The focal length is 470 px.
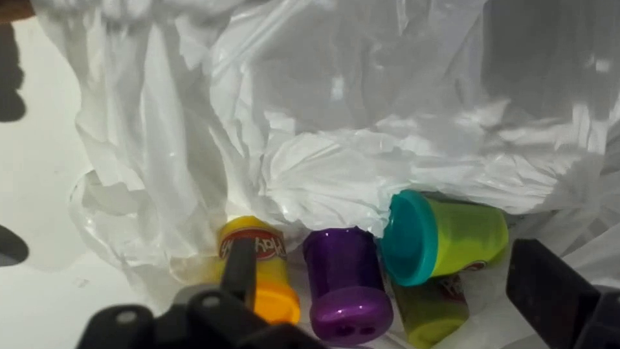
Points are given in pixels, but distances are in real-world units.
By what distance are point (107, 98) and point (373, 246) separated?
6.72 inches

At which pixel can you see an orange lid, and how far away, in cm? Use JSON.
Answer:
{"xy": [276, 303], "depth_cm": 24.0}

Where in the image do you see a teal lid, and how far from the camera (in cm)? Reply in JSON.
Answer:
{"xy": [409, 238], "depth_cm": 24.8}

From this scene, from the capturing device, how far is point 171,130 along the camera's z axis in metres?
0.19

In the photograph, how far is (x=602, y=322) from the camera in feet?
0.34

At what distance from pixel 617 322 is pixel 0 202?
27.7 cm

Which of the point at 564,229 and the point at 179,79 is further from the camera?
the point at 564,229

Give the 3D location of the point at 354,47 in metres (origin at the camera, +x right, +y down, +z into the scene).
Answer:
(0.018, -0.052, 0.197)

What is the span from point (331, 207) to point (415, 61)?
9.5 cm

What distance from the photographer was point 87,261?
0.959ft

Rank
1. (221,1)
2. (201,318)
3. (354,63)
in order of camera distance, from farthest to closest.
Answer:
(354,63), (221,1), (201,318)

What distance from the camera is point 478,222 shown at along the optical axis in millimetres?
250

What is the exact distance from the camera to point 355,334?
0.25 meters

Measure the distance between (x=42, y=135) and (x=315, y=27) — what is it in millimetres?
139

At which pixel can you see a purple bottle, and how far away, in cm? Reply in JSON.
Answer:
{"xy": [346, 271], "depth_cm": 25.6}

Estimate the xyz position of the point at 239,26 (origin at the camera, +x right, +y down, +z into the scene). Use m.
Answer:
(-0.027, -0.058, 0.186)

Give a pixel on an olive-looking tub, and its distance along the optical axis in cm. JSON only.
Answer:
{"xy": [431, 322], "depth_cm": 25.6}

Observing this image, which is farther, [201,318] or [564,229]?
[564,229]

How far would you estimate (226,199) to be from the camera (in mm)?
250

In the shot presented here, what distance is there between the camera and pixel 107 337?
98mm

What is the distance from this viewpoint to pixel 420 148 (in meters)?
0.24
